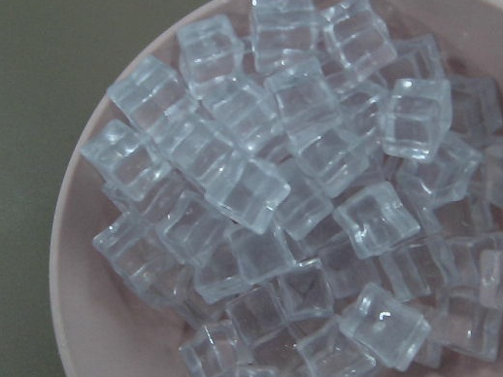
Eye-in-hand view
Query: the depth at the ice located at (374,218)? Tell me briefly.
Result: That's 18.1 cm.
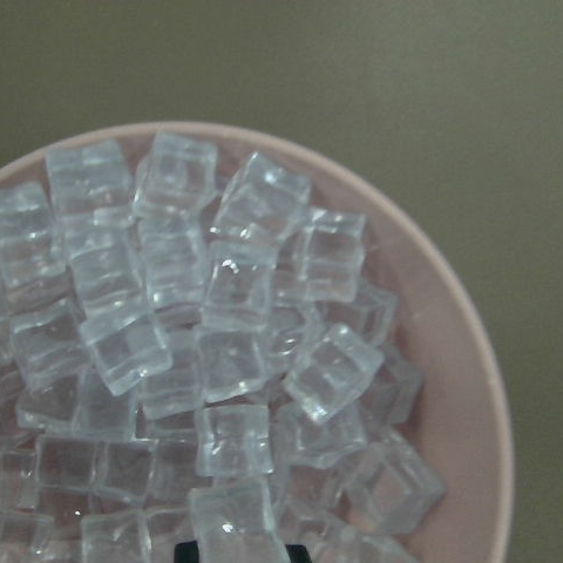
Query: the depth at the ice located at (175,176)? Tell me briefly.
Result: That's 17.6 cm.
